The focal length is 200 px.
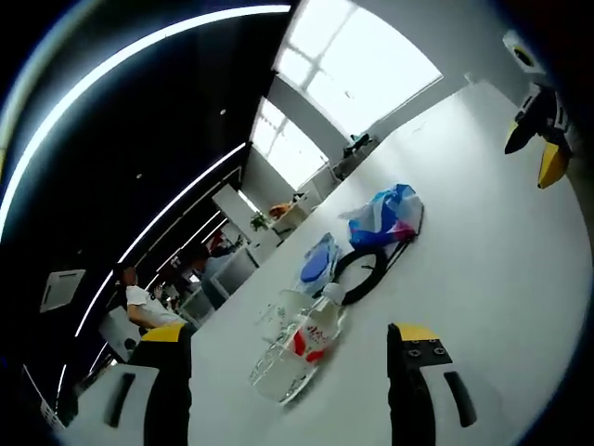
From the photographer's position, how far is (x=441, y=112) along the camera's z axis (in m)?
0.719

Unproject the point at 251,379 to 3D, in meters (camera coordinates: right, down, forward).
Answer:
(-0.053, 0.178, 0.191)

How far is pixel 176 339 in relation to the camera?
0.253 ft

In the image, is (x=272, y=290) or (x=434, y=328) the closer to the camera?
(x=434, y=328)

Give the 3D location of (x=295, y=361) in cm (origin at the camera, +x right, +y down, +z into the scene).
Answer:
(0.1, 15.4, 20.3)

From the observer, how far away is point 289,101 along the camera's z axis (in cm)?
322.2

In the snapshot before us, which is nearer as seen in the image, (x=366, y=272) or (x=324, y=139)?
(x=366, y=272)

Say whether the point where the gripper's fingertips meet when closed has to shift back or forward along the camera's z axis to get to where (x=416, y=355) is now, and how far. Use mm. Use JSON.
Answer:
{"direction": "back", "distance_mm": 61}

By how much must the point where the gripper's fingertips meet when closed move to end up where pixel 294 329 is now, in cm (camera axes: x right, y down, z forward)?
(0.3, 6.9, 10.5)

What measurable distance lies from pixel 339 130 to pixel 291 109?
114.1 cm

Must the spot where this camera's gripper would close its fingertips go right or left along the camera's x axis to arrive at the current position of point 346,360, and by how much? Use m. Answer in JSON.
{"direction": "right", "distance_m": 0.064}

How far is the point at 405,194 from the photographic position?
0.999ft

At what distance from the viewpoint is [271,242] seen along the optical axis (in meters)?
3.780

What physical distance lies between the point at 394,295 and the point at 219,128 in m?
4.767

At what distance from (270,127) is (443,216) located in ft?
16.051

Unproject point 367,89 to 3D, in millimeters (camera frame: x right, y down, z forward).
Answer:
(1009, -2028, 2032)

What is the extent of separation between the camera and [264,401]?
208mm

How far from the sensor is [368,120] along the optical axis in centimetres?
243.6

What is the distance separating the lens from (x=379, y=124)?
2.281 m

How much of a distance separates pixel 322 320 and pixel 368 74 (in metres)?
2.928

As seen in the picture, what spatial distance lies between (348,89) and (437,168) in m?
2.764

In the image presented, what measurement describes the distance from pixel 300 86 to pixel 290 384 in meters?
3.909

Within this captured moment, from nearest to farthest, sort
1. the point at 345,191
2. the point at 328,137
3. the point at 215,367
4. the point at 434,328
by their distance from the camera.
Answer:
the point at 434,328
the point at 215,367
the point at 345,191
the point at 328,137

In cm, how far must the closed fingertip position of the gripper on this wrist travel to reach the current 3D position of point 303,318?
13.0

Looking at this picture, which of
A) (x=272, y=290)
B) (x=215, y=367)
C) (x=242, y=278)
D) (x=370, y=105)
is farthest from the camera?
(x=370, y=105)

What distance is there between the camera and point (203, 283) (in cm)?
160.3
